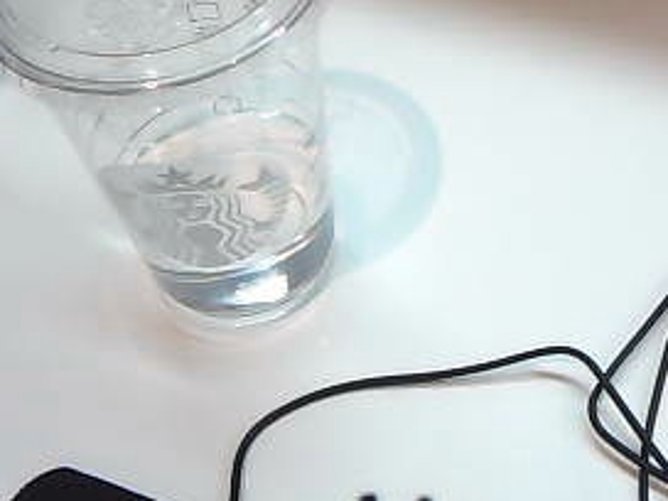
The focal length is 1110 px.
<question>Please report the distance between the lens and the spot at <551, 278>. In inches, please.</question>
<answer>16.0 inches</answer>
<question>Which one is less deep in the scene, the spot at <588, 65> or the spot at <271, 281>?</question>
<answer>the spot at <271, 281></answer>
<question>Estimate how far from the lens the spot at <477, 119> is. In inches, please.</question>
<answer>17.8 inches</answer>
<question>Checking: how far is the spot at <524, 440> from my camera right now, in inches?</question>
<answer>14.7 inches</answer>
